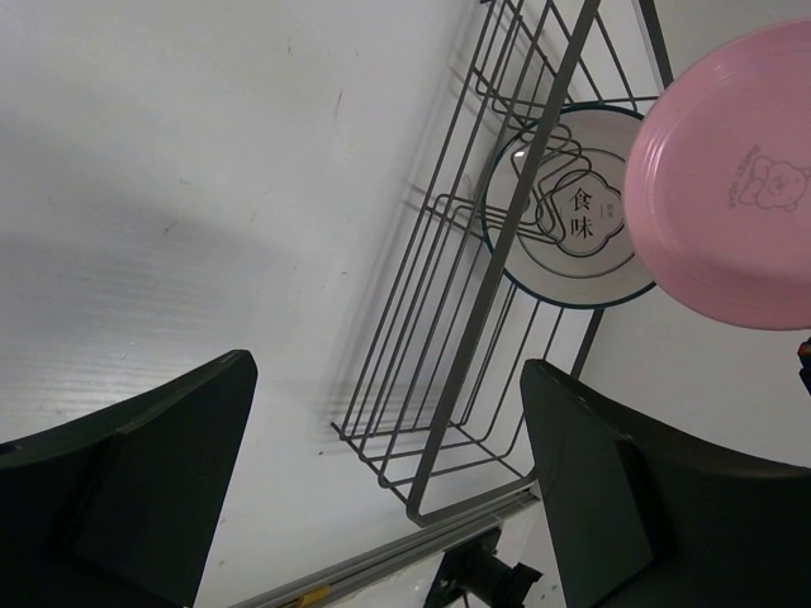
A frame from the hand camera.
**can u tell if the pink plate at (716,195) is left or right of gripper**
Right!

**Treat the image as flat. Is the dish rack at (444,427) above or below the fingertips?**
In the image, the dish rack at (444,427) is below the fingertips.

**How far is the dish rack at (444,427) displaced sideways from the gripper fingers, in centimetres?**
Just about 3.0 cm to the right.

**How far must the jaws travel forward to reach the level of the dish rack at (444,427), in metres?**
0.061 m or so.

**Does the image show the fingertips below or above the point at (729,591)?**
In the image, the fingertips are above the point at (729,591).

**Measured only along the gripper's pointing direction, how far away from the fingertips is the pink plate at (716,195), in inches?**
Around 8.4 in forward.

